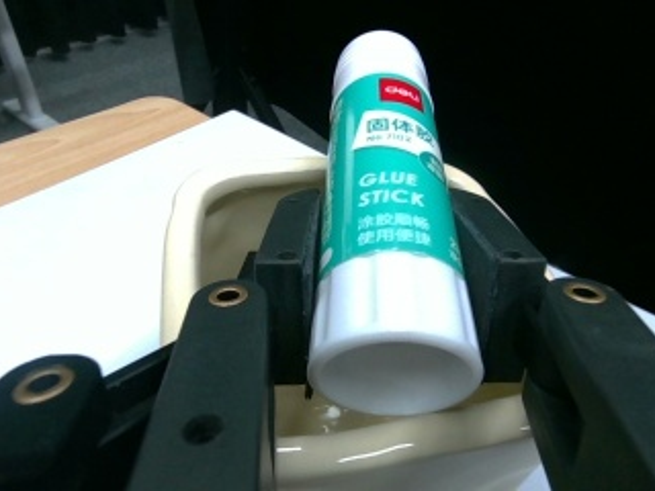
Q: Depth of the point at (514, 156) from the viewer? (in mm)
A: 778 mm
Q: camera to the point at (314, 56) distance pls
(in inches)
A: 45.6 in
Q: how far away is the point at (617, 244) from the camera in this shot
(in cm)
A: 67.9 cm
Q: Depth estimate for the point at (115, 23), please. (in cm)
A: 208.5 cm
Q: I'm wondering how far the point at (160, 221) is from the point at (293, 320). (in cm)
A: 20.2 cm
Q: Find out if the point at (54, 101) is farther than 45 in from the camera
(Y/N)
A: Y
